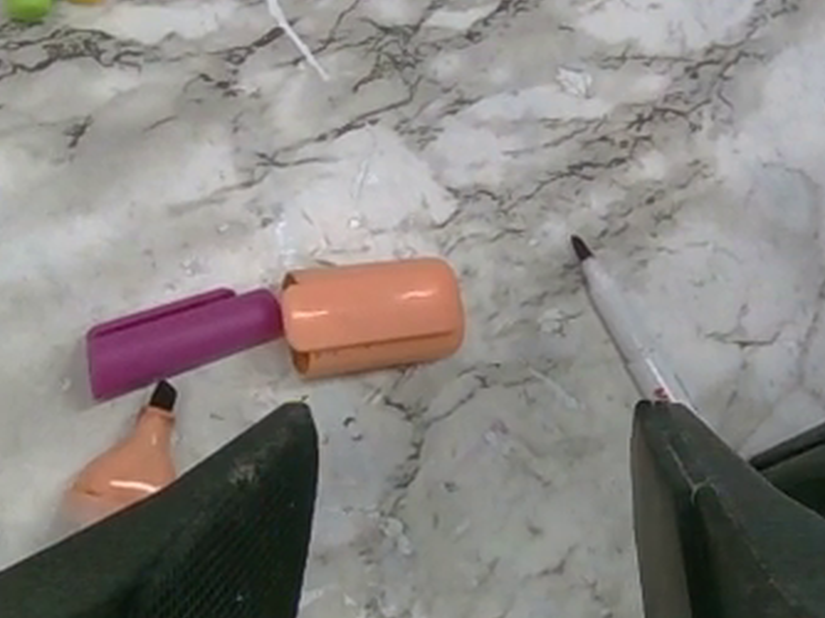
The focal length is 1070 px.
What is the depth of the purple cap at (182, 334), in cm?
21.4
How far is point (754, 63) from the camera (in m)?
0.332
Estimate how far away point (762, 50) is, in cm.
33.4
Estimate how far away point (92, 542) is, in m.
0.094
